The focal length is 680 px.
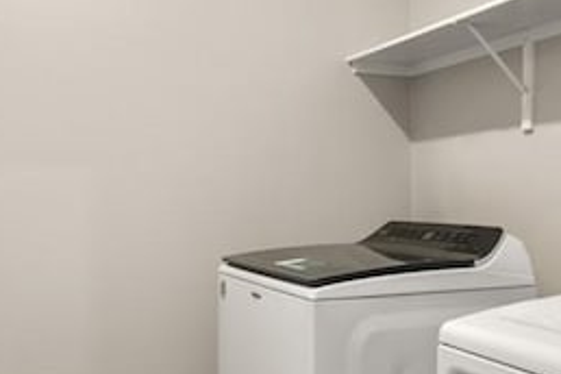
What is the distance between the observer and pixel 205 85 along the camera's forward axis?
2.24 metres

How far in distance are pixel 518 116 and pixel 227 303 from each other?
1.01 m

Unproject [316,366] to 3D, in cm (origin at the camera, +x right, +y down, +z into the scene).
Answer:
(8, 39, 146)

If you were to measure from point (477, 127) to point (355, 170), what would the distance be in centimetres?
48

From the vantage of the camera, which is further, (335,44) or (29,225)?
(335,44)

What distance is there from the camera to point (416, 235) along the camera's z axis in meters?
2.01

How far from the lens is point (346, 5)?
2.44 m

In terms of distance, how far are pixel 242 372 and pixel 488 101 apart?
1.12 meters

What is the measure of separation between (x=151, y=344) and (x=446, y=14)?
148 centimetres

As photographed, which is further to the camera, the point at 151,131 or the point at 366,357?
the point at 151,131

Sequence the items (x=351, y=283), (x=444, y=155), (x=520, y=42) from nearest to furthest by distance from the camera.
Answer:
(x=351, y=283) → (x=520, y=42) → (x=444, y=155)

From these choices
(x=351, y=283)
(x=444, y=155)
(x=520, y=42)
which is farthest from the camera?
(x=444, y=155)

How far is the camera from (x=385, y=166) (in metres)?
2.48

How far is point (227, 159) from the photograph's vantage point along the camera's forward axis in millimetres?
2261

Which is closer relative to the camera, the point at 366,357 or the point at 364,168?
the point at 366,357

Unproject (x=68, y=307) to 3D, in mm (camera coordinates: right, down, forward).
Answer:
(-644, 370, 2073)

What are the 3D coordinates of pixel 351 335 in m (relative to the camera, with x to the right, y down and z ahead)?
(0.16, 0.33, 1.49)

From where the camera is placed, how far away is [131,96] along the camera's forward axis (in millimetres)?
2158

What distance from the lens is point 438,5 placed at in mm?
2364

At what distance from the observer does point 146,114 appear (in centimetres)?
217

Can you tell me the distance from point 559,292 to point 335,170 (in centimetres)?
89

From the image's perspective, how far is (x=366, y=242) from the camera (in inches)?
84.7

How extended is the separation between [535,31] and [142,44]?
3.92ft
